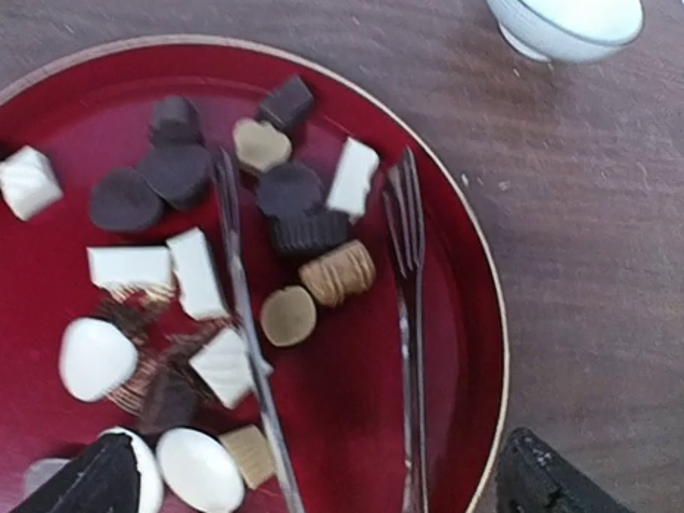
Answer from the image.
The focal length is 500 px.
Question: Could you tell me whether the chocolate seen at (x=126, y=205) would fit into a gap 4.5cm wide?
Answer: yes

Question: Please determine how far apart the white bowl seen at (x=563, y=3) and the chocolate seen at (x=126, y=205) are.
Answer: 30.2cm

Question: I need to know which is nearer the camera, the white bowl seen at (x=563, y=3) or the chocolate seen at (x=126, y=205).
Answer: the chocolate

